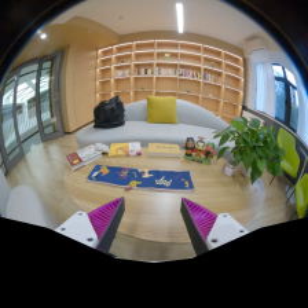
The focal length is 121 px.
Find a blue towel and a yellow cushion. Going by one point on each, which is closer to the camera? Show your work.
Blue towel: pixel (140, 178), depth ≈ 54.0 cm
Yellow cushion: pixel (162, 110), depth ≈ 148.4 cm
Compare the depths: 54.0 < 148.4
Closer to the camera: blue towel
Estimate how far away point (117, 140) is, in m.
1.096
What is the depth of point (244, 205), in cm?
38.4
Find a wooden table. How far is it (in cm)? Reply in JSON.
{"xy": [151, 216], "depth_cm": 37.6}
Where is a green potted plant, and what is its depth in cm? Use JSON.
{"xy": [253, 145], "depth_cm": 41.2}
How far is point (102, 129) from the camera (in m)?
1.239
